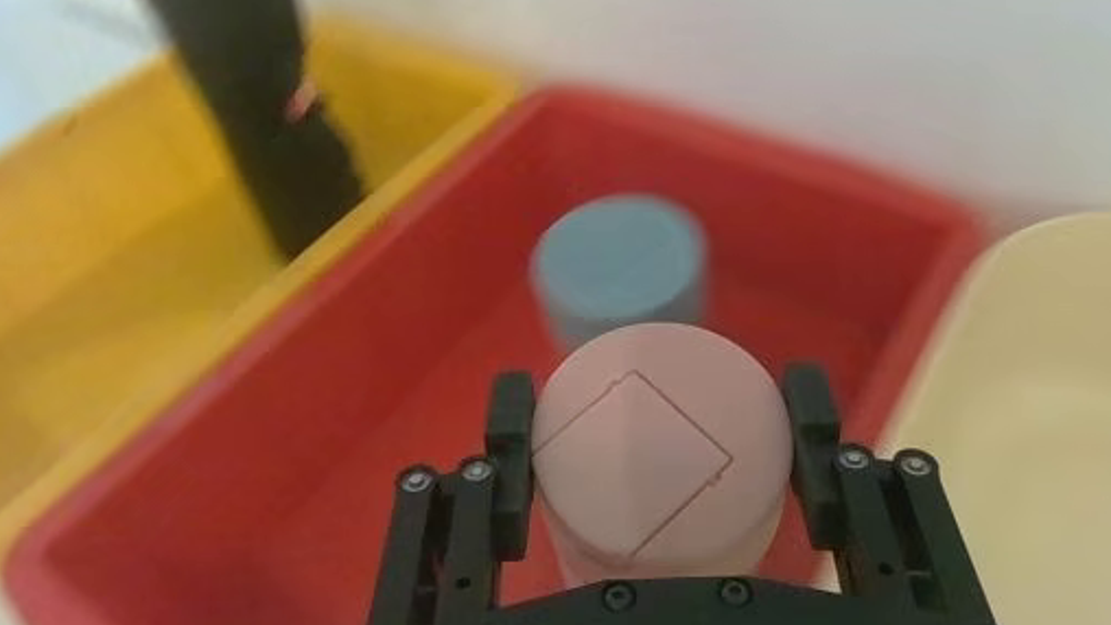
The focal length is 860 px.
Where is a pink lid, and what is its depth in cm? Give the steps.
Position in the image: (652, 453)
Opposite edges: (534, 458), (792, 442)
Size in pixels = √((792 − 534)² + (458 − 442)²) = 258 px
Physical size ≈ 4.7 cm
Distance from the camera = focal length × physical size / size in pixels = 860 × 4.7 / 258 = 15.7 cm
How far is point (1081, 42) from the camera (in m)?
0.292
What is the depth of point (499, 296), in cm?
37.2
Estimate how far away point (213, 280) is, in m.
0.422
